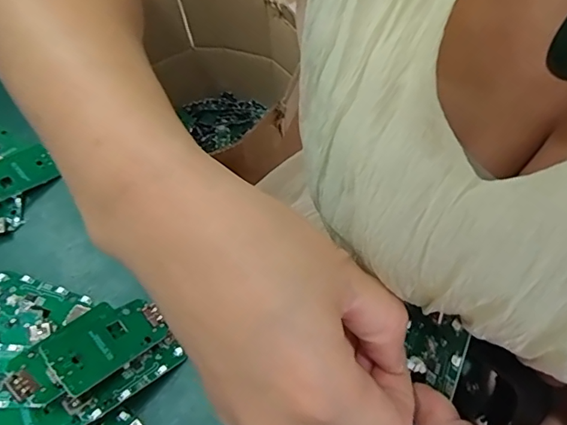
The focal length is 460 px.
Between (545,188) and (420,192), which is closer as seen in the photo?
(545,188)

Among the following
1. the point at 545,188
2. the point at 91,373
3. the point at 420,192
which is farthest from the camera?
the point at 91,373

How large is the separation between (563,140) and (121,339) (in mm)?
228

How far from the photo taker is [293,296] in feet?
0.44

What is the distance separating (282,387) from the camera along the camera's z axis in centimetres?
12.9

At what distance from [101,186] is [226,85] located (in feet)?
3.11

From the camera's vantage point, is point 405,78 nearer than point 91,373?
Yes

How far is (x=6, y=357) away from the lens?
0.787 ft

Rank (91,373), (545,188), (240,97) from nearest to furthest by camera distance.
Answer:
(545,188) → (91,373) → (240,97)

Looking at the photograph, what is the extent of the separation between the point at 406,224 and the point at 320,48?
8.7cm

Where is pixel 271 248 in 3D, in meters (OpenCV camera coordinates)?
(-0.003, 0.011, 0.139)

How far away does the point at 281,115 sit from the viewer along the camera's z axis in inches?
25.16

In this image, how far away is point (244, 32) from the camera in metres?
0.86

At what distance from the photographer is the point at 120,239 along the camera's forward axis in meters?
0.15

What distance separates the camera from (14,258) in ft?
1.02

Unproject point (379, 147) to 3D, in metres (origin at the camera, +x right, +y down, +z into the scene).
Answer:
(0.029, -0.020, 0.139)

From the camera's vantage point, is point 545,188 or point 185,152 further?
point 185,152

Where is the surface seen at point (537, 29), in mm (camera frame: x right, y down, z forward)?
(70, -51, 124)

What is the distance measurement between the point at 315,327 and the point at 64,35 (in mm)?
138

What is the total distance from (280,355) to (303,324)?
1.1cm

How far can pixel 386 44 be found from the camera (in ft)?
0.44

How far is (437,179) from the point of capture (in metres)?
0.12

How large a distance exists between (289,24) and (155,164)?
2.383 feet
